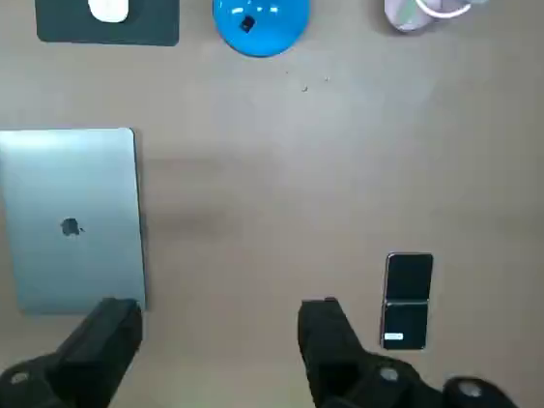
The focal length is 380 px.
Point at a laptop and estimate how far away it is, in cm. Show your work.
Pixel: (69, 183)
Edge pixels: (64, 129), (76, 312)
Size in the image = sqrt((76 - 64)**2 + (312 - 129)**2) = 183 px
Actual size ~ 29.9 cm
Distance from the camera = focal length * actual size / size in the image = 380 * 29.9 / 183 = 62.1 cm
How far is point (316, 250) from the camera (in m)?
0.603
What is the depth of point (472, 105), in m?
0.563
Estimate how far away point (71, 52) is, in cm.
54.8
